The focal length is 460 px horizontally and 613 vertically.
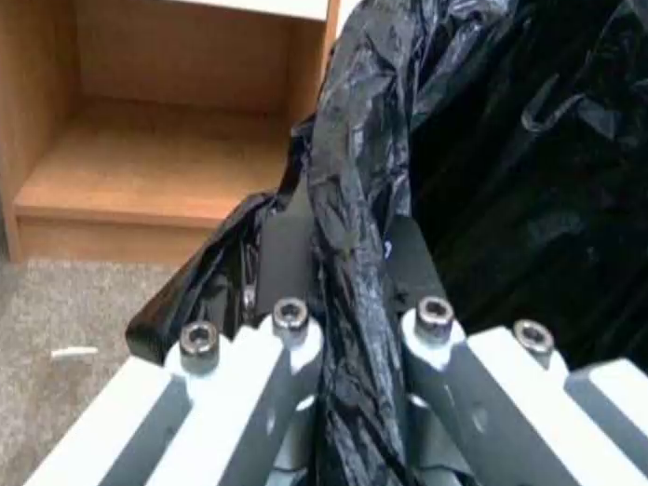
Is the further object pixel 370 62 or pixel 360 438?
pixel 370 62

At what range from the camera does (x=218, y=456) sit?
66mm

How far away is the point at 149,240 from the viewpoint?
1.982 ft

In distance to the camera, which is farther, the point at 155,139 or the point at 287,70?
the point at 287,70

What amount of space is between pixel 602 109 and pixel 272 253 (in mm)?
155

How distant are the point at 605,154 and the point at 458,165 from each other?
0.065 meters

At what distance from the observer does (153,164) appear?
0.664 meters

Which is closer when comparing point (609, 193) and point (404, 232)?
point (404, 232)

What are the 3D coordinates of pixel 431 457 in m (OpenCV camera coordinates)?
(0.021, 0.032, 0.094)

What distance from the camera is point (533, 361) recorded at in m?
0.080

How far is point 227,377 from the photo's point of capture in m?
0.078

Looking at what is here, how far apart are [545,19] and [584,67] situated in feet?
0.093

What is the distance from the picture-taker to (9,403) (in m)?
0.441

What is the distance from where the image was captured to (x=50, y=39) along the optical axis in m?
0.624

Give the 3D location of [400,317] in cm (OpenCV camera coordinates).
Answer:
(1.6, 1.1, 9.7)

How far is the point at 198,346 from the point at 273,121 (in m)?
0.780

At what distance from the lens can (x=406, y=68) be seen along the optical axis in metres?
0.117
